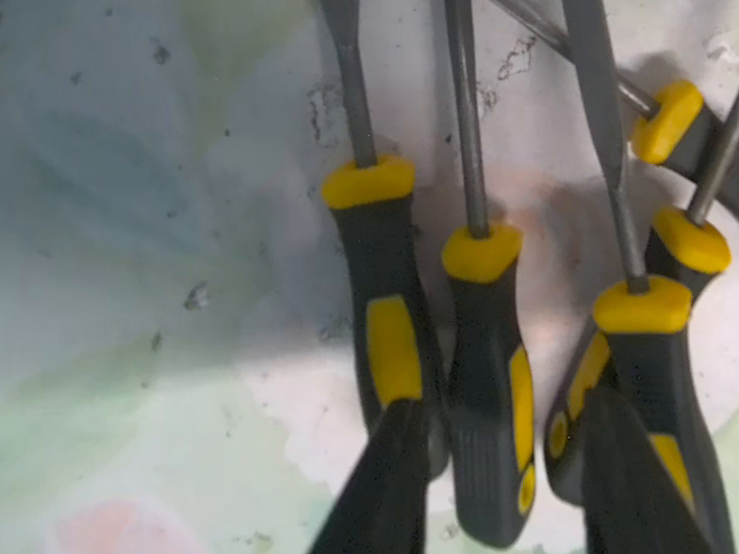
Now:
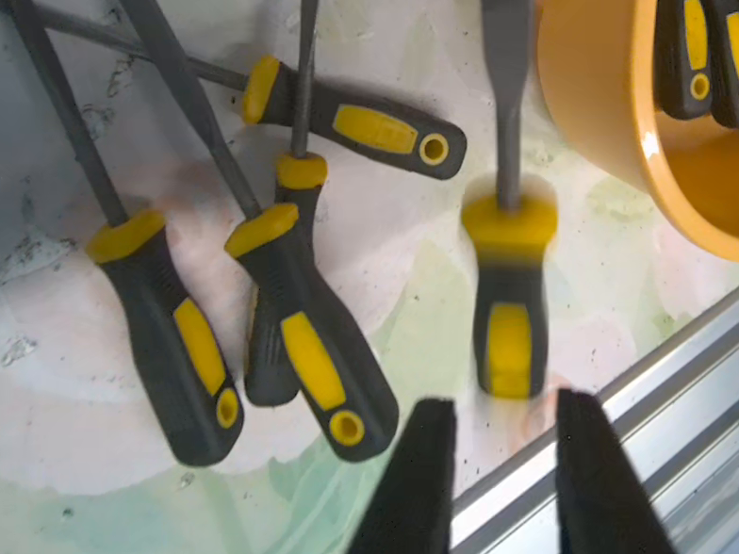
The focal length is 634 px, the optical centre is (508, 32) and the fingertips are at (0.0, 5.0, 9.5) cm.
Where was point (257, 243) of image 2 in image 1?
[645, 329]
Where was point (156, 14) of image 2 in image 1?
out of view
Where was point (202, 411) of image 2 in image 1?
[506, 487]
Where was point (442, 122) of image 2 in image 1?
out of view
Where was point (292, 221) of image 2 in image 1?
[686, 313]
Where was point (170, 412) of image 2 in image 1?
[473, 474]
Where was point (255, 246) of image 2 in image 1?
[641, 331]
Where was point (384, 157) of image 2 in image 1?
out of view
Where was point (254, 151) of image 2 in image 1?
[637, 195]
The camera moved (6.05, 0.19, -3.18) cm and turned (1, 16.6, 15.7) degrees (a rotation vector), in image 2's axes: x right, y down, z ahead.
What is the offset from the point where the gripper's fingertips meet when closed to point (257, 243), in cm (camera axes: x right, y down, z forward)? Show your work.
Same point in image 1: (645, 329)
Lens distortion: small
With the camera's turn undone = (645, 329) rotated by (-1, -16.6, -15.7) degrees = (536, 309)
Shift in x = 536 - 257 = 279 px
Pixels from centre = 536 - 508 = 28 px
Depth = (focal length * move right - pixels from centre * move ahead) / shift = (634 * 6.05 - 28 * (-3.18)) / 279 = (3835.7 - (-89.04)) / 279 = 3924.74 / 279 = 14.1 cm
Right of the camera ~ -5.6 cm
Down from the camera ~ 4.4 cm
Offset = (right, down, depth) - fingertips = (-5.6, 4.4, 14.1) - (0.0, 5.0, 9.5) = (-5.6, -0.6, 4.6) cm
Would the fingertips close on that exact spot? no
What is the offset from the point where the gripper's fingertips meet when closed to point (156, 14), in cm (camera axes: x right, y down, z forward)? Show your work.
Same point in image 1: out of view, so can't triangulate
Depth ~ 15.3 cm
Right of the camera = (x - centre x) * depth / focal length = (156 - 508) * 15.3 / 634 = -8.5 cm
Down from the camera = (y - centre y) * depth / focal length = (14 - 32) * 15.3 / 634 = -0.4 cm
Offset = (right, down, depth) - fingertips = (-8.5, -0.4, 15.3) - (0.0, 5.0, 9.5) = (-8.5, -5.4, 5.8) cm
Would the fingertips close on that exact spot? no
